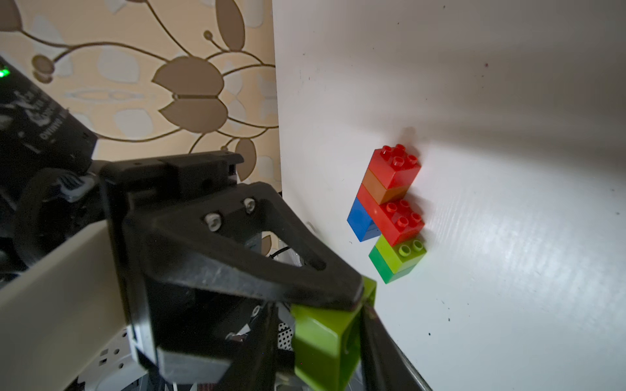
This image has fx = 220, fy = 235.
sideways move to the lime brick at (325,341) ... 0.3 centimeters right
the lime brick at (325,341) depth (from camera) ... 8.2 centimeters
